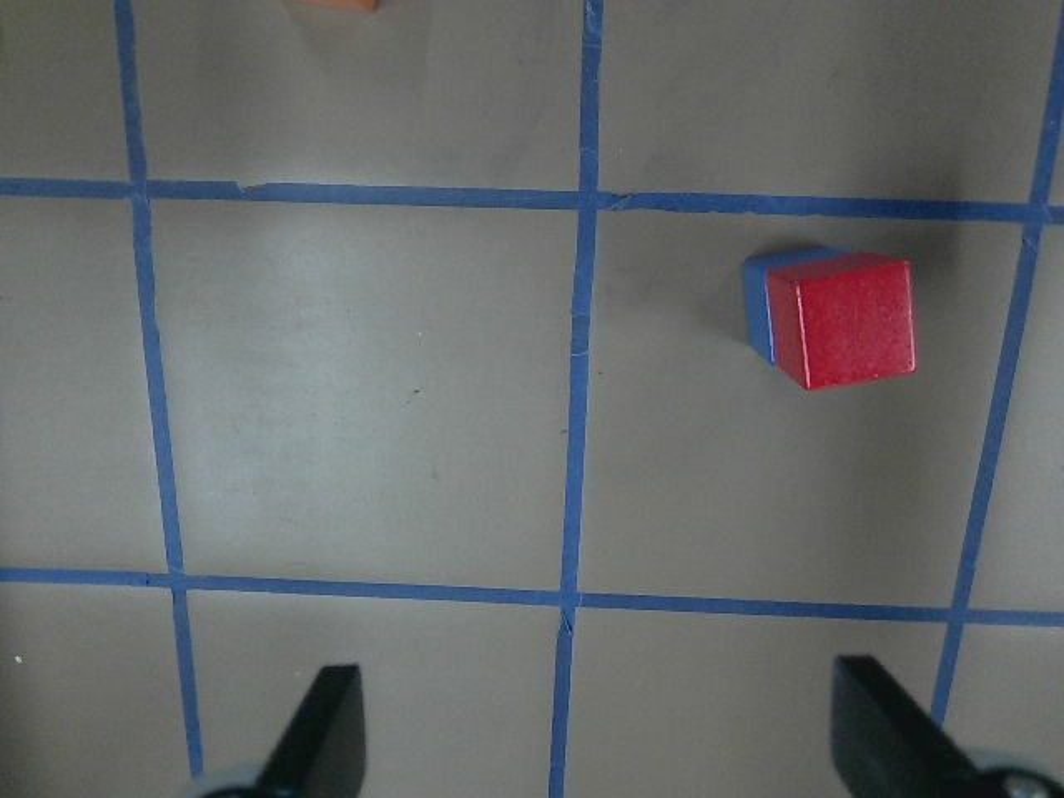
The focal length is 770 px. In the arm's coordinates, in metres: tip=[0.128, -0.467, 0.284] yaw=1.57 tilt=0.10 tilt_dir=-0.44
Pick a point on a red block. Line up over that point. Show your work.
Red block: at (840, 308)
Going straight down, the gripper lands at: (577, 398)
Offset right in the picture ≈ 0.112 m
Offset up in the picture ≈ 0.057 m
Picture right, in the arm's axes = (cos(yaw), sin(yaw)) = (cos(1.57), sin(1.57)) = (0.001, 1.000)
Picture up, in the arm's axes = (-sin(yaw), cos(yaw)) = (-1.000, 0.001)
Move = offset right * picture right + offset up * picture up = 0.112 * (0.001, 1.000) + 0.057 * (-1.000, 0.001) = (-0.057, 0.112) m
Goal = tip + move = (0.128, -0.467) + (-0.057, 0.112) = (0.071, -0.355) m
Distance to move = sqrt((-0.057)^2 + 0.112^2) = 0.126 m
Lined up to begin with (within 0.02 m)? 0.126 >= 0.02, so no
